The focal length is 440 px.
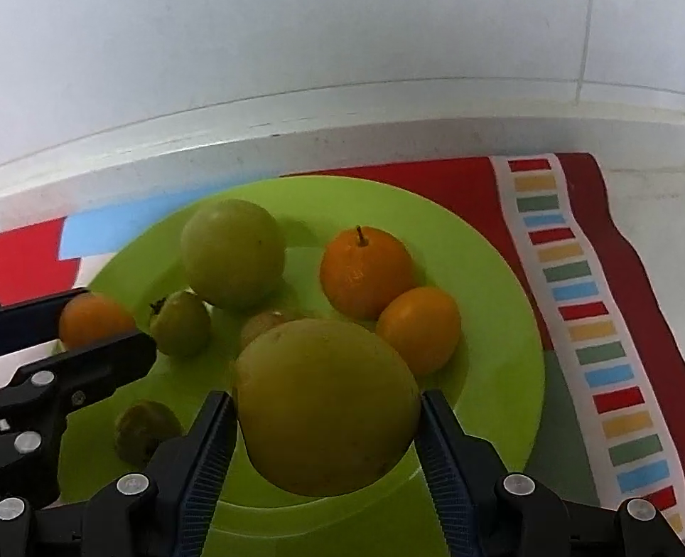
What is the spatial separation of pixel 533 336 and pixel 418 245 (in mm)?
73

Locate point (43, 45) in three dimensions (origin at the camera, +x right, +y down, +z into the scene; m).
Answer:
(-0.184, -0.146, 0.196)

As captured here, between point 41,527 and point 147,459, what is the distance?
3.54 inches

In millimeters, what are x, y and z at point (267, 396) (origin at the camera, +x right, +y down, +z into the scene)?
(-17, 26, 94)

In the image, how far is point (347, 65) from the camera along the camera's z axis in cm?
23.4

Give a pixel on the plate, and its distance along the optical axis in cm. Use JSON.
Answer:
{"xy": [518, 361], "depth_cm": 15.9}

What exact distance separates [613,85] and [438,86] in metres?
0.130

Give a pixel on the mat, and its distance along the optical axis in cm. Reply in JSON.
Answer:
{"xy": [602, 290], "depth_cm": 19.8}

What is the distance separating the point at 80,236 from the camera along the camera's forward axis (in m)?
0.258

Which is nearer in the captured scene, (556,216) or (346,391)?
(346,391)

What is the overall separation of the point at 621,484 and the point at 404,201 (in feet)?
0.563

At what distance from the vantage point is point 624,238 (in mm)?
215

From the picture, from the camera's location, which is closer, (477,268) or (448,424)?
(448,424)

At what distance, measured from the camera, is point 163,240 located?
0.752 ft

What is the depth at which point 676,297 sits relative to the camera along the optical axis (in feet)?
0.628

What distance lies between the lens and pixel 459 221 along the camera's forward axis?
0.694 feet

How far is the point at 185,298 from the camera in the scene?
0.598 feet

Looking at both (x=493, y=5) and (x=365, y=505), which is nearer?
(x=365, y=505)

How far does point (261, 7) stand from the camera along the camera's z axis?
0.670 ft
